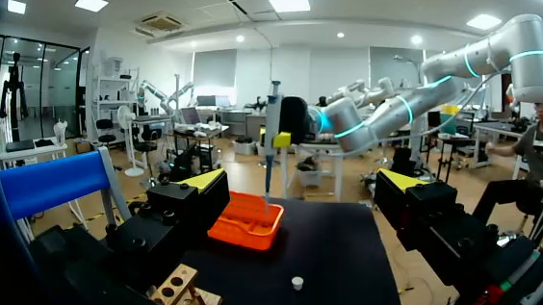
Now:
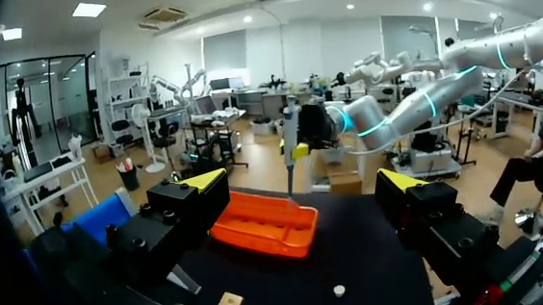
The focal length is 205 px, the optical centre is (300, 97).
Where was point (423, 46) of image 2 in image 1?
[406, 75]
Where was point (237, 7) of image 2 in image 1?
[231, 25]
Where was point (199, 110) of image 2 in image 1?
[183, 120]
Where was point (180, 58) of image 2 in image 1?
[171, 68]
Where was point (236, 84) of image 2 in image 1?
[222, 102]
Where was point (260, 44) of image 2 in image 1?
[250, 65]
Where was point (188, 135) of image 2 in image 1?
[169, 144]
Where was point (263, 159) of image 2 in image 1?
[242, 177]
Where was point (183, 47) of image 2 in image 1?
[175, 58]
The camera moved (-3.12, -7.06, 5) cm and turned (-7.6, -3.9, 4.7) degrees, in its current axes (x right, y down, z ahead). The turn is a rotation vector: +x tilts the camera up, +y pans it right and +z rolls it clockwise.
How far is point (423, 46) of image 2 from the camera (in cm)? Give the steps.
Same point in image 1: (406, 75)
Lens distortion: too large to triangulate
Depth by eye ≈ 458.9 cm
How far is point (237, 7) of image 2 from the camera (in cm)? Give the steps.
Same point in image 1: (231, 25)
Lens distortion: too large to triangulate
Depth by eye ≈ 369.1 cm
